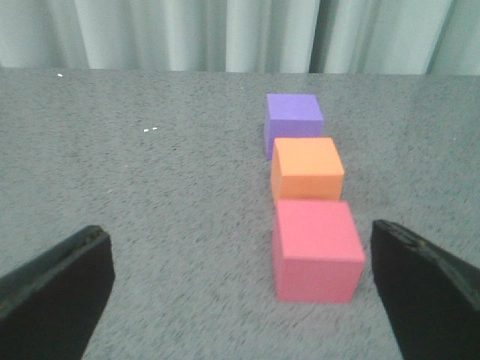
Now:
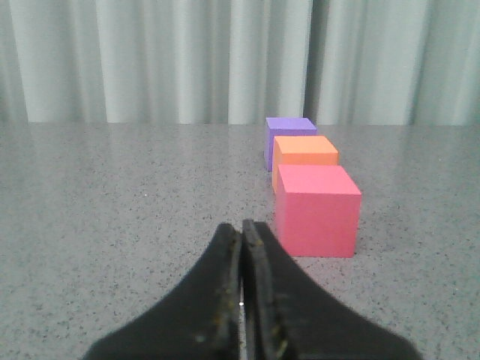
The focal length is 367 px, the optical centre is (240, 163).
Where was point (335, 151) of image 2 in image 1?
[341, 172]
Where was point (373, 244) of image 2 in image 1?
[371, 283]
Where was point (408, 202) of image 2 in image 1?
[413, 212]
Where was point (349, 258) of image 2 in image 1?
[346, 306]
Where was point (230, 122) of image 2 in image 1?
[228, 70]
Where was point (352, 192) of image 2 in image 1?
[354, 256]
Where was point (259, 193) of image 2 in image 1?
[257, 198]
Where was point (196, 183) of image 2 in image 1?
[190, 180]
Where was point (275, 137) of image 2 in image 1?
[276, 140]
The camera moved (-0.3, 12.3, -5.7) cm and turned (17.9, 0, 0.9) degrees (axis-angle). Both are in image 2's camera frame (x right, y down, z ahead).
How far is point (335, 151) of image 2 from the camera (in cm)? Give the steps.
Match in image 1: (341, 172)
Lens distortion: small
Corrected for the turn = (341, 172) rotated by (-17.9, 0, -0.9) degrees = (348, 290)
Shift in y = 290 - 151 = 139 px
Pixels from centre = 290 - 163 = 127 px
Depth = (focal length * move down - pixels from centre * move ahead) / shift = (367 * 12.3 - 127 * (-5.7)) / 139 = (4514.1 - (-723.9)) / 139 = 5238 / 139 = 37.7 cm
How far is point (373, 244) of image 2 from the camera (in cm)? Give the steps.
Match in image 1: (371, 283)
Lens distortion: small
Corrected for the turn = (371, 283) rotated by (-17.9, 0, -0.9) degrees = (397, 427)
Shift in y = 427 - 244 = 183 px
Pixels from centre = 427 - 163 = 264 px
Depth = (focal length * move down - pixels from centre * move ahead) / shift = (367 * 12.3 - 264 * (-5.7)) / 183 = (4514.1 - (-1504.8)) / 183 = 6018.9 / 183 = 32.9 cm
